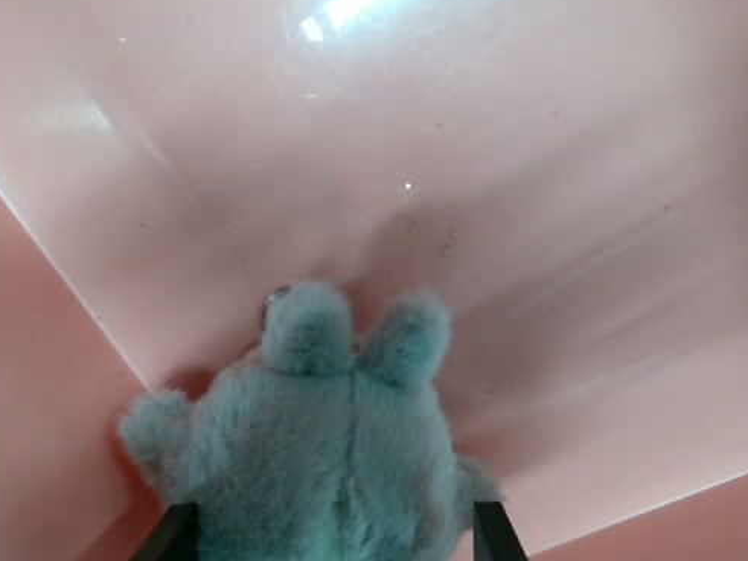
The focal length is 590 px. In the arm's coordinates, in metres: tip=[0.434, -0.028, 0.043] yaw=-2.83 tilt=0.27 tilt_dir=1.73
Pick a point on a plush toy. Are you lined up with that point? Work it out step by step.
Plush toy: at (326, 477)
Spot straight below the gripper: (336, 523)
Gap right in the image ≈ 0.000 m
Gap up in the image ≈ 0.024 m
Image right, in the arm's axes = (cos(yaw), sin(yaw)) = (cos(-2.83), sin(-2.83)) = (-0.952, -0.307)
Image up, in the arm's axes = (-sin(yaw), cos(yaw)) = (0.307, -0.952)
Move = gap right × image right + gap up × image up = 0.000 × (-0.952, -0.307) + 0.024 × (0.307, -0.952) = (0.007, -0.023) m
Goal = tip + move = (0.434, -0.028) + (0.007, -0.023) = (0.441, -0.051) m
Distance to move = √(0.007² + (-0.023)²) = 0.024 m
Lined up (within 0.02 m)? 0.024 ≥ 0.02, so no
